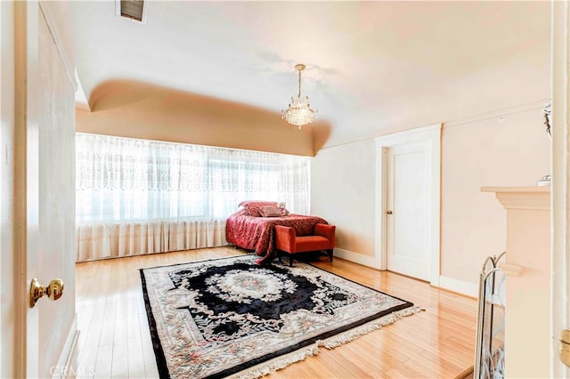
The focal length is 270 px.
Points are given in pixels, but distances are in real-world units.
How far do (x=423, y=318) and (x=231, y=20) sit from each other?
126 inches

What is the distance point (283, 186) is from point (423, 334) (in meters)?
4.41

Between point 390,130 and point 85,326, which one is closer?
point 85,326

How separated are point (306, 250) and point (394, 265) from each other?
4.47 ft

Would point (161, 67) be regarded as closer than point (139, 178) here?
Yes

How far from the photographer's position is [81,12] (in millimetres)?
2178

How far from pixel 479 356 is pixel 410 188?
293 centimetres

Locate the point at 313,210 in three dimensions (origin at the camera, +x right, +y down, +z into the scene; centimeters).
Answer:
(63, 45, 582)

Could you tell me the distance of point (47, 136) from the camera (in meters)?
1.33

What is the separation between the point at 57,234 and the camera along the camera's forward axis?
60.8 inches

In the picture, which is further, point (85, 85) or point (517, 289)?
point (85, 85)

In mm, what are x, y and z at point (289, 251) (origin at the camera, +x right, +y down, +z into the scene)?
(75, 945, 4094)

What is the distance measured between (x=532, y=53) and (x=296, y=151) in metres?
3.82

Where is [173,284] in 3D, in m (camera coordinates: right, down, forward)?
(-1.38, 1.17, 3.30)

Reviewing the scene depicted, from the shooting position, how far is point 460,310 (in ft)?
9.07

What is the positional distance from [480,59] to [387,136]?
1.61 metres

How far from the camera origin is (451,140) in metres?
3.39

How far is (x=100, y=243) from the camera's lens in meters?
4.48

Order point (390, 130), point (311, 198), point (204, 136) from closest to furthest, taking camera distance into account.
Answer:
point (390, 130)
point (204, 136)
point (311, 198)

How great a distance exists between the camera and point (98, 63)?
3.10 meters

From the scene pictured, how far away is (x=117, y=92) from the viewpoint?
155 inches

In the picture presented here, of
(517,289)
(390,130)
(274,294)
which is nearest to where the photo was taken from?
(517,289)

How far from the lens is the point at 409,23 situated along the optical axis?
7.22 feet
